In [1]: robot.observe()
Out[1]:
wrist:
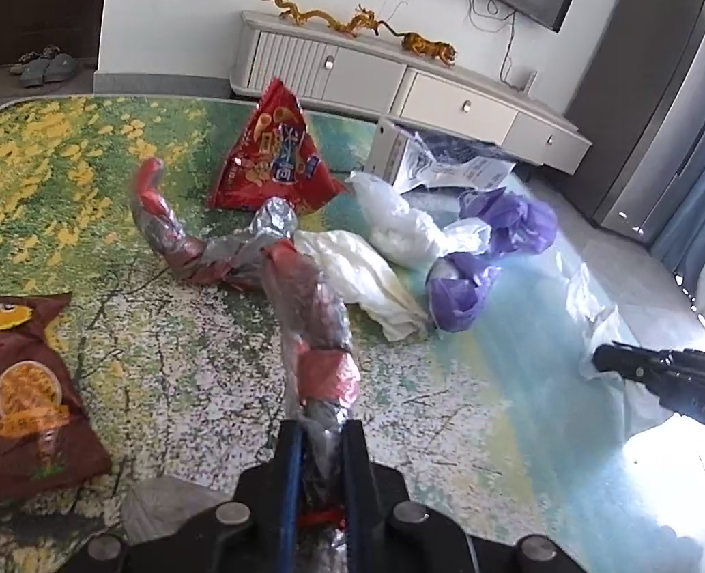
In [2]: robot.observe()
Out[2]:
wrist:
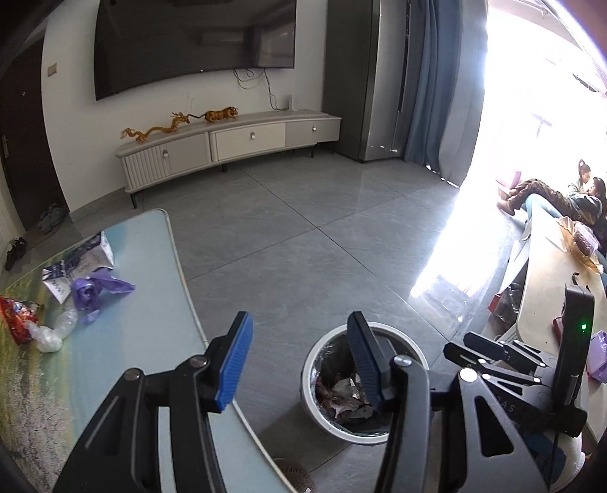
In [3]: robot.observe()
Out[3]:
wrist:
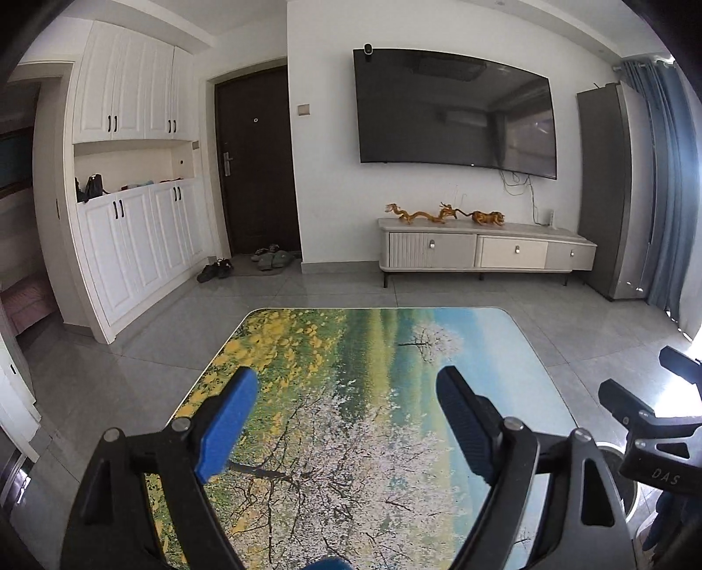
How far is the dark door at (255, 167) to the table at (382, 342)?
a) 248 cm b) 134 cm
a)
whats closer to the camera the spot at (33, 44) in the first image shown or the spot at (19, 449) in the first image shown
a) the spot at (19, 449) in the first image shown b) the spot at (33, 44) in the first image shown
a)
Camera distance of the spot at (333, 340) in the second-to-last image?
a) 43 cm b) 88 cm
a)
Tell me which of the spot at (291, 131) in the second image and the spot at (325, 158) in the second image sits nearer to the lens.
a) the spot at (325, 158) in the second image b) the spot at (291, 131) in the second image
b)
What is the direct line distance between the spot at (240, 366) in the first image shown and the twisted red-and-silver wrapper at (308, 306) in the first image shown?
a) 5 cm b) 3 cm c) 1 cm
a)
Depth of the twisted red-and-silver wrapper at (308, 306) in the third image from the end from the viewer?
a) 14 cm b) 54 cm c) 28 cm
a)
